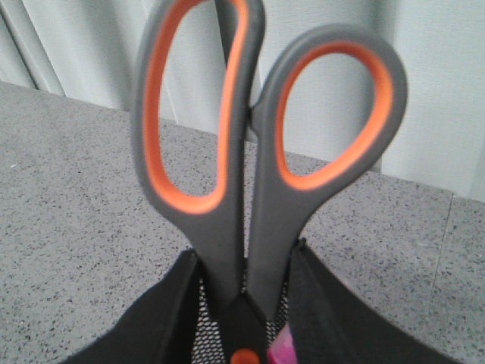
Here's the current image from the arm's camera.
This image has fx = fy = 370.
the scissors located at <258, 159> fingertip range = 4.2 centimeters
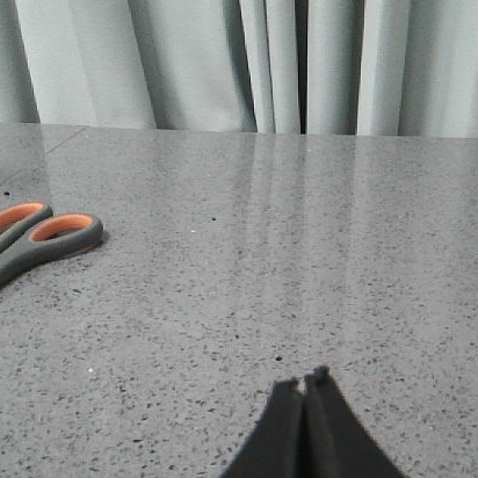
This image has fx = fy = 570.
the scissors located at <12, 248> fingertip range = 28.6 centimeters
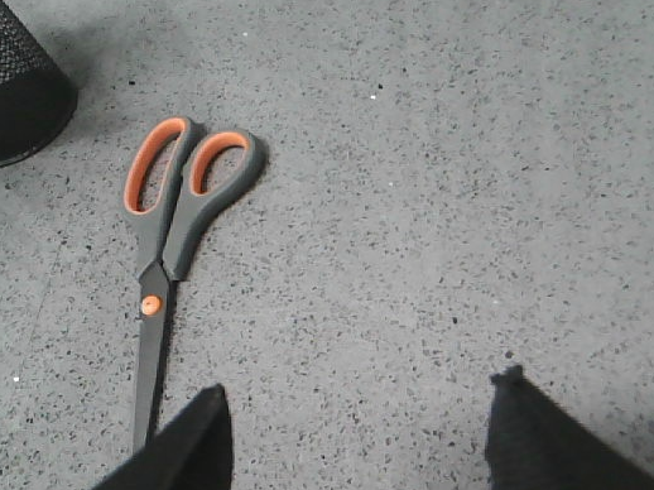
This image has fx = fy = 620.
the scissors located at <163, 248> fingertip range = 23.4 centimeters
